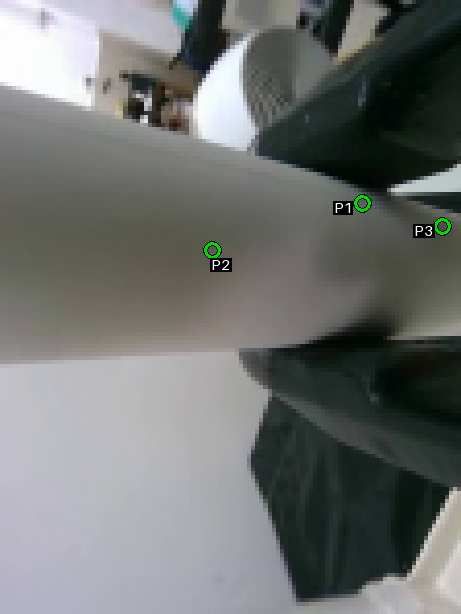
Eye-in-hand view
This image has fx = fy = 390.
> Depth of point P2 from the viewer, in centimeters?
5.3 centimeters
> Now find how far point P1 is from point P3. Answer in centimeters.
2.3 centimeters
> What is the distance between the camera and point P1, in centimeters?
6.5 centimeters
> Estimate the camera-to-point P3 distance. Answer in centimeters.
7.7 centimeters
